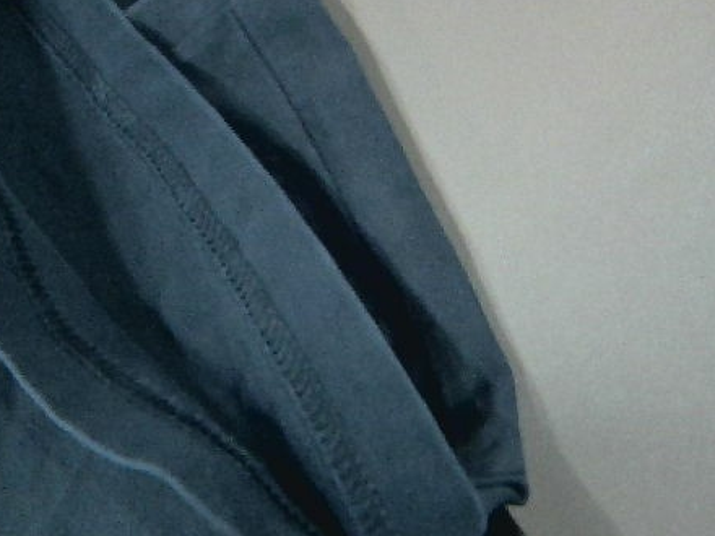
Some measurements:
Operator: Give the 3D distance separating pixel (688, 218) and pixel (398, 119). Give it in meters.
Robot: Close to 0.07 m.
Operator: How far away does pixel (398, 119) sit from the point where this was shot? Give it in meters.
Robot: 0.19 m or so.
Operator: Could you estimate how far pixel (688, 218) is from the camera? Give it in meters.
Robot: It's about 0.17 m away.
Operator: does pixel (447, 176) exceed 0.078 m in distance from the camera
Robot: yes
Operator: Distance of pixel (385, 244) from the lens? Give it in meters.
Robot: 0.18 m from the camera.
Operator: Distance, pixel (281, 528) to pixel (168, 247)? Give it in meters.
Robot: I'd say 0.07 m.
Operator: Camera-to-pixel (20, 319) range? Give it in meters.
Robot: The camera is 0.18 m from pixel (20, 319).
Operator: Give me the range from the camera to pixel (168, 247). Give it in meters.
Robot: I'd estimate 0.19 m.
